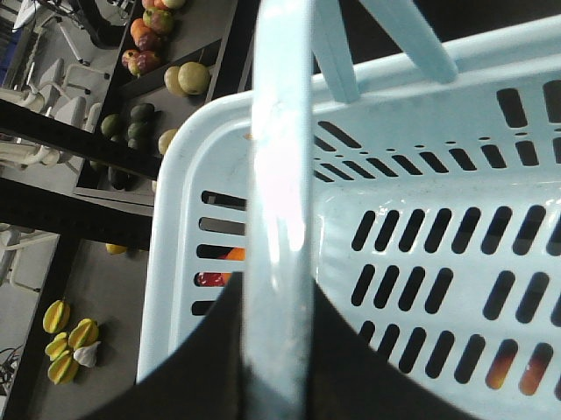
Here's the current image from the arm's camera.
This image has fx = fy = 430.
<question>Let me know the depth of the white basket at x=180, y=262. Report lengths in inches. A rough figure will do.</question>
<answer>Estimated at 10 in.</answer>
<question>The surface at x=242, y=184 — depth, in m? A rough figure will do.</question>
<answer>The depth is 0.27 m.</answer>
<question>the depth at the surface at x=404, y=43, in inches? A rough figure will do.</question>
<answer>About 6 in from the camera.</answer>
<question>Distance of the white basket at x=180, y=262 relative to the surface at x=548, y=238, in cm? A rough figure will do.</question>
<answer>They're about 22 cm apart.</answer>
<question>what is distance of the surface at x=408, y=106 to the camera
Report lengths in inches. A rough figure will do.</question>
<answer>The camera is 8 in from the surface at x=408, y=106.</answer>
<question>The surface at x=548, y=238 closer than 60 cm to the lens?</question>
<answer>Yes</answer>
